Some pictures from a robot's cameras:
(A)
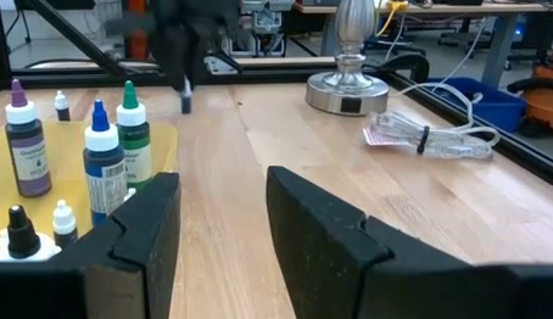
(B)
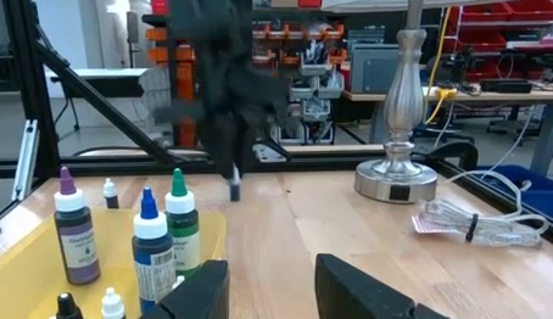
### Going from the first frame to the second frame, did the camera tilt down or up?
up

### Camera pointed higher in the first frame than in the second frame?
no

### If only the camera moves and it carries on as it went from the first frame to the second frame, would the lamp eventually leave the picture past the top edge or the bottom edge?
the bottom edge

